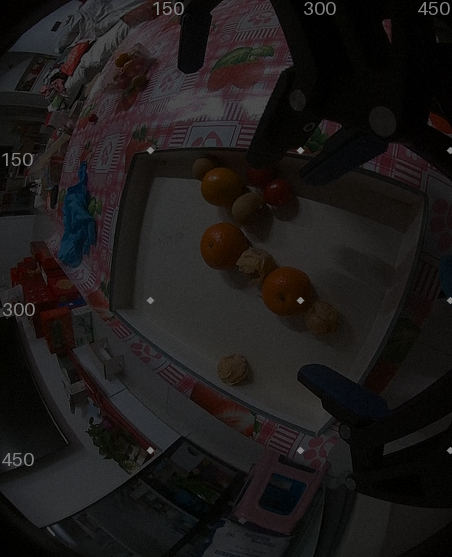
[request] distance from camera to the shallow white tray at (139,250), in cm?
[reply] About 25.3 centimetres.
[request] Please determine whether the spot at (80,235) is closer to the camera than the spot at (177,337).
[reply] Nope.
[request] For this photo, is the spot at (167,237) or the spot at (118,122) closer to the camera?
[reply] The spot at (167,237).
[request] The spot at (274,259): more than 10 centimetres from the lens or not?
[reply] Yep.
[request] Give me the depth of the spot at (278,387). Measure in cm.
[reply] About 18.9 centimetres.
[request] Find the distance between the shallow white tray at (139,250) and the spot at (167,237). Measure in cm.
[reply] About 5.4 centimetres.
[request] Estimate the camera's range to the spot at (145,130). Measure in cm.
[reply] About 23.8 centimetres.
